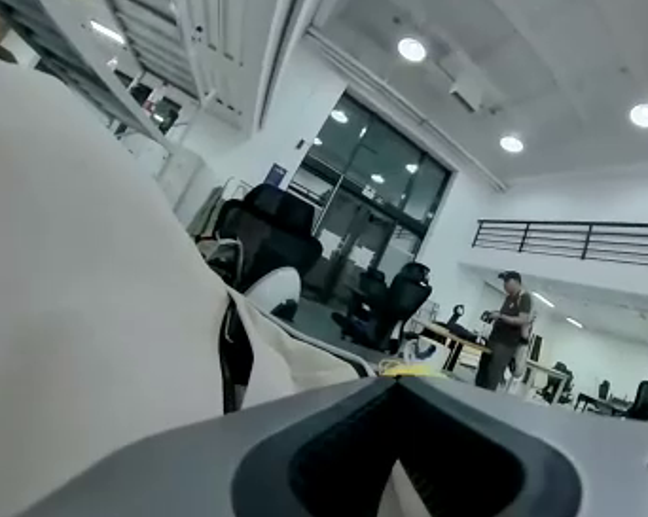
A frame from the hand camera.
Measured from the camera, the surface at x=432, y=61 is 14.9 feet away.
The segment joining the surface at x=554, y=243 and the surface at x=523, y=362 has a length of 10.7 feet.
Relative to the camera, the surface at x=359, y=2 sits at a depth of 14.6 feet.
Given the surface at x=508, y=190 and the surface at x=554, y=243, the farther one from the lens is the surface at x=508, y=190.
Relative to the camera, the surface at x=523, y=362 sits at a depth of 8.7 feet.
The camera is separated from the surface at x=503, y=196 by 20.2 feet.
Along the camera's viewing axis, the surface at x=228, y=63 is 10.7 feet out.
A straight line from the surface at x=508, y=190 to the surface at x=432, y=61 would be 12.4 feet long.
